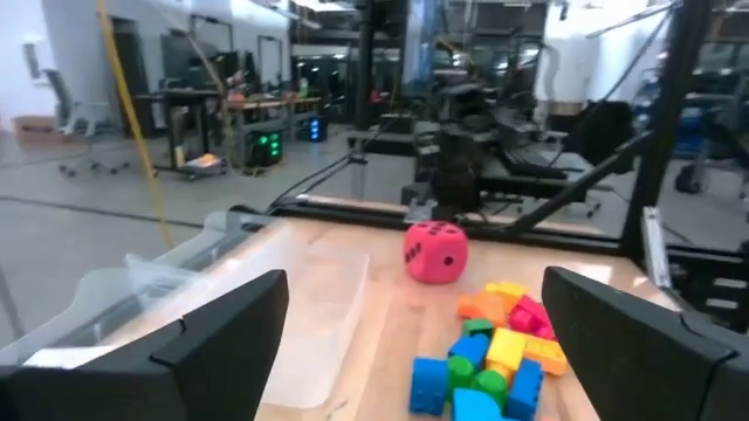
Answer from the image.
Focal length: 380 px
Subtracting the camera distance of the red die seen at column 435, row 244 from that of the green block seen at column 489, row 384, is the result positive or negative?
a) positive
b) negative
b) negative
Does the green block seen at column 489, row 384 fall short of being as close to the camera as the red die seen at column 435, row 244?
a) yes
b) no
b) no
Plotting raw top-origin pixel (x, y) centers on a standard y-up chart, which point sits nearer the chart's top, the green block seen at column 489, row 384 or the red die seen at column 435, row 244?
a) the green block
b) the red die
a) the green block
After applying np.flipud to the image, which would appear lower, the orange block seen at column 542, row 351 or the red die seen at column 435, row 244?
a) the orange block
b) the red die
b) the red die
